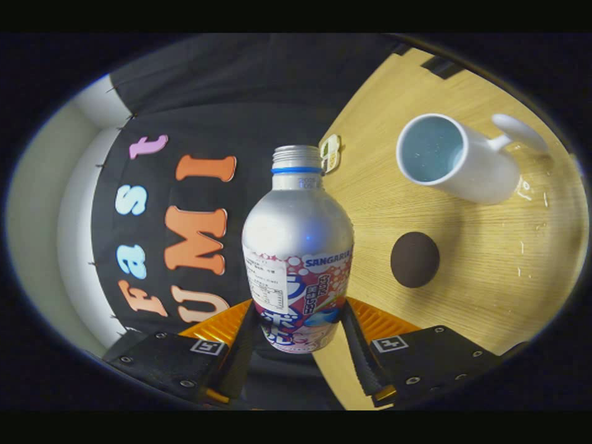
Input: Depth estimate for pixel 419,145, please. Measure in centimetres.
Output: 12.4cm.
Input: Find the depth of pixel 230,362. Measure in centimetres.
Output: 6.4cm.
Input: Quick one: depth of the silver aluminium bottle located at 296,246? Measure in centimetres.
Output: 8.9cm.
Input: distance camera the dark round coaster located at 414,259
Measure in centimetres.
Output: 20.3cm.
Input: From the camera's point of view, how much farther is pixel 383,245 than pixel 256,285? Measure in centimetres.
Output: 16.9cm.
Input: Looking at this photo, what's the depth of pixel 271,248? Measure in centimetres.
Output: 9.1cm.
